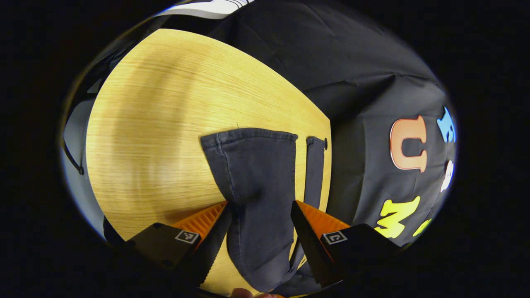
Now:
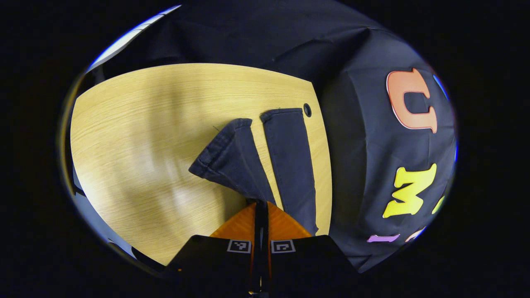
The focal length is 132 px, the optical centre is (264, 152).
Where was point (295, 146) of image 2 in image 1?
[318, 170]
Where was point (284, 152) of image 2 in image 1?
[312, 173]
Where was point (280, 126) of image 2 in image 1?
[315, 151]
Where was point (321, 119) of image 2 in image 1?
[330, 154]
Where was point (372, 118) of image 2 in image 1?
[372, 159]
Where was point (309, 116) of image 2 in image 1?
[326, 149]
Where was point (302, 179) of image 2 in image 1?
[315, 201]
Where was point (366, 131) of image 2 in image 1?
[365, 168]
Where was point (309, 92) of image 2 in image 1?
[327, 127]
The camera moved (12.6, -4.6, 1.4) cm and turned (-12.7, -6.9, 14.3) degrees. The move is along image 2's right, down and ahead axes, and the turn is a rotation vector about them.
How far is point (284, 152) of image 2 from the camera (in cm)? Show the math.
In image 1: (312, 173)
Lens distortion: too large to triangulate
Estimated depth ≈ 30.5 cm
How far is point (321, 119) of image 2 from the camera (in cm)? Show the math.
In image 1: (330, 154)
Lens distortion: too large to triangulate
Estimated depth ≈ 52.2 cm
